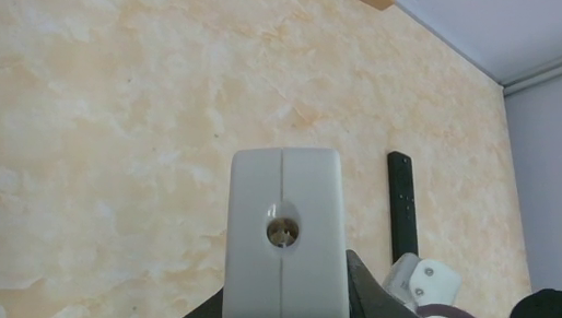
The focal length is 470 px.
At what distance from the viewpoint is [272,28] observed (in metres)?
0.520

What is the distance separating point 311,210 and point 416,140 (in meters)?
0.601

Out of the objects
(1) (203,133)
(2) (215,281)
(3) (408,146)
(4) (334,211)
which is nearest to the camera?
(4) (334,211)

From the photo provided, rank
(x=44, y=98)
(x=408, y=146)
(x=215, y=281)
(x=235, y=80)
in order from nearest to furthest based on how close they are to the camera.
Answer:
(x=44, y=98)
(x=215, y=281)
(x=235, y=80)
(x=408, y=146)

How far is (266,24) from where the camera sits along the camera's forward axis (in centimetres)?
51.5

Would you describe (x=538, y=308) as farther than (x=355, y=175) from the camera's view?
No

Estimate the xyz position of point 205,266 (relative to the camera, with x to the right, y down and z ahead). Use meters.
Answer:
(-0.062, 0.088, 0.383)

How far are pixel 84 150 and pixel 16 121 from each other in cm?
4.6

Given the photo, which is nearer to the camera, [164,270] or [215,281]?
[164,270]

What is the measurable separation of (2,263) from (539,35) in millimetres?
875

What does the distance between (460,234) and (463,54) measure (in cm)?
35.1

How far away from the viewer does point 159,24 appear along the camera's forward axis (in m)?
0.424

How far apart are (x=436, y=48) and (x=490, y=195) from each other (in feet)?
0.843

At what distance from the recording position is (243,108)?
460 millimetres

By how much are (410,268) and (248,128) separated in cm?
21.1

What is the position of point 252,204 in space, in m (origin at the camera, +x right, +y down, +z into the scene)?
(-0.005, 0.008, 0.084)

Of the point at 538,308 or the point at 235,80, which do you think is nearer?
the point at 538,308

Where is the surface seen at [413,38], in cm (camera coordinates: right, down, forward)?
(20.4, -18.3, 73.0)

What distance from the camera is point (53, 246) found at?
1.030 ft

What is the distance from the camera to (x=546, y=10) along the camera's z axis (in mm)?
771

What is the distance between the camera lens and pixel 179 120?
0.408 meters

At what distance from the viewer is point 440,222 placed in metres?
0.638

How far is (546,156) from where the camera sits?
878mm
